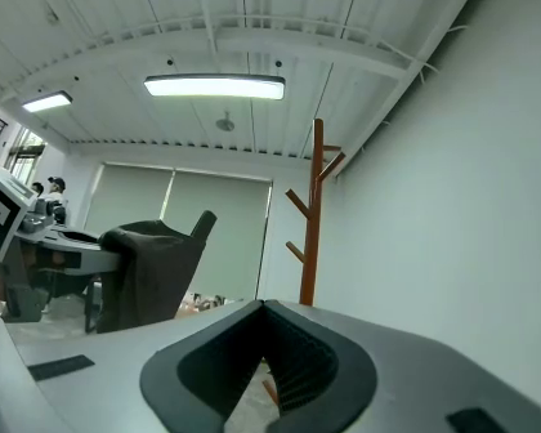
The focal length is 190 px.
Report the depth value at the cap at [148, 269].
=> approx. 0.21 meters
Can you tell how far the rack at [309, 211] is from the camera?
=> approx. 0.48 meters
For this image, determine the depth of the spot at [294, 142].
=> approx. 2.61 meters
